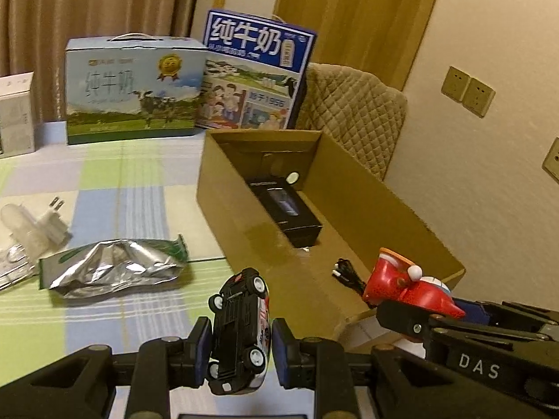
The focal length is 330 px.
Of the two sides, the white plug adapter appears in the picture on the left.
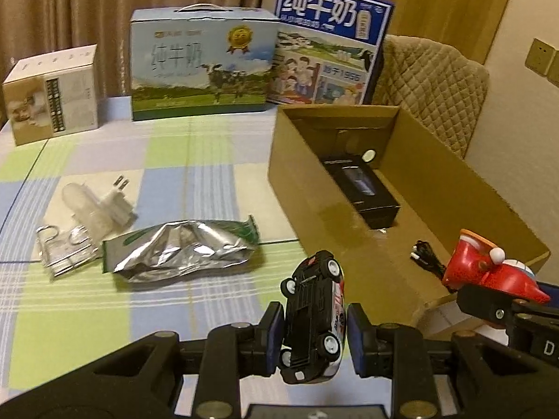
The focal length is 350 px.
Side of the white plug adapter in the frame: left.
